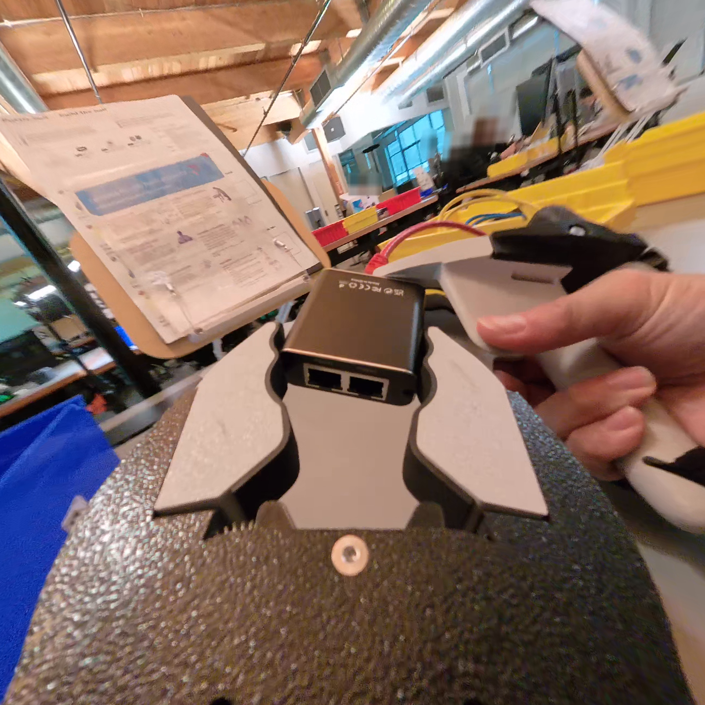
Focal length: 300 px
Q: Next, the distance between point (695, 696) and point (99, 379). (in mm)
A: The vector from point (695, 696) to point (99, 379) has a length of 1828 mm.
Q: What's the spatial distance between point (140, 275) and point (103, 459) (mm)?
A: Point (103, 459) lies at a distance from point (140, 275) of about 253 mm.
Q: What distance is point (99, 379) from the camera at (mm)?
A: The camera is separated from point (99, 379) by 1385 mm.
